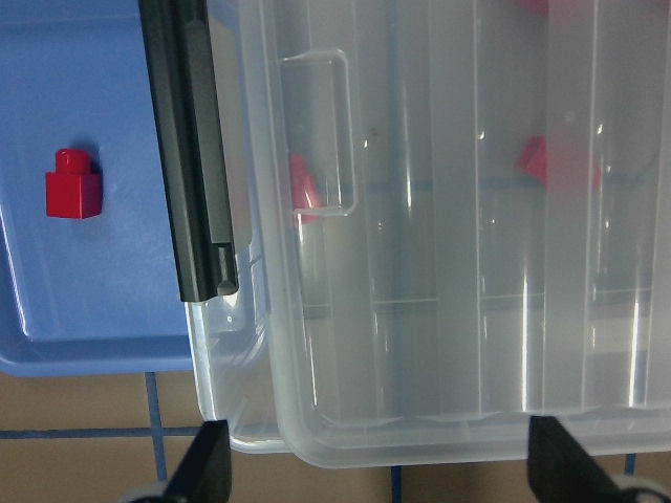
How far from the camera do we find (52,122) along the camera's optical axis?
417 millimetres

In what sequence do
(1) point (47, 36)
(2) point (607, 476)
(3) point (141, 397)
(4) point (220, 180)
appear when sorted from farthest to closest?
(3) point (141, 397) → (1) point (47, 36) → (4) point (220, 180) → (2) point (607, 476)

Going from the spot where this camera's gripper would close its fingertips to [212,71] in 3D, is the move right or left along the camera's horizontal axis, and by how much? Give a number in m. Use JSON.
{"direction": "left", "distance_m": 0.077}

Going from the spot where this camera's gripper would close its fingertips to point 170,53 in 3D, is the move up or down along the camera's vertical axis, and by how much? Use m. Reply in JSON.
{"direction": "up", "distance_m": 0.157}

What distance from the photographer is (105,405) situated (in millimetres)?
475

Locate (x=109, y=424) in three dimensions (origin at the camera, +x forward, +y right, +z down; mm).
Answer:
(480, -226, 170)

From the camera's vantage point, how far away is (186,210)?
259 millimetres

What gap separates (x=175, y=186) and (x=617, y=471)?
506mm

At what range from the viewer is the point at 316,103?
40.9 centimetres

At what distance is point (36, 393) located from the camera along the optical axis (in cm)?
47.4

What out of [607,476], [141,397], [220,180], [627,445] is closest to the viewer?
[607,476]

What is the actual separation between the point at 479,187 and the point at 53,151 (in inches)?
14.64

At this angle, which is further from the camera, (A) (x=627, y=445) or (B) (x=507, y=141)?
(B) (x=507, y=141)

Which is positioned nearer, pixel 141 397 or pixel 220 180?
pixel 220 180

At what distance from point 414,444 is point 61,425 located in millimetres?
380

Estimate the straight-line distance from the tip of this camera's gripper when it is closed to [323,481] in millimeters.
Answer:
374

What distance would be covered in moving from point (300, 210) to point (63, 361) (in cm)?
26.2

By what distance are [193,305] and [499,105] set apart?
29.8cm

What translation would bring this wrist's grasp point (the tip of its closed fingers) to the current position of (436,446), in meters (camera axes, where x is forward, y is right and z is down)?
(0.124, 0.045, 0.056)

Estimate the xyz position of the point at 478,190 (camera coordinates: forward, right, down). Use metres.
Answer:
(0.423, 0.122, -0.055)

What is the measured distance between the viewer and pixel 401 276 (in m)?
0.441

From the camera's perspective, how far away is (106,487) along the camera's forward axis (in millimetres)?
496

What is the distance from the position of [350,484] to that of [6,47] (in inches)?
19.93

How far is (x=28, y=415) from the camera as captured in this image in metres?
0.479

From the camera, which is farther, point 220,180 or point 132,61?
point 132,61

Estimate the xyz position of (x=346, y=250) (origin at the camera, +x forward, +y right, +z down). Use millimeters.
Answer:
(436, 7, -2)

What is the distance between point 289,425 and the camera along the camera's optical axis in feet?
1.002
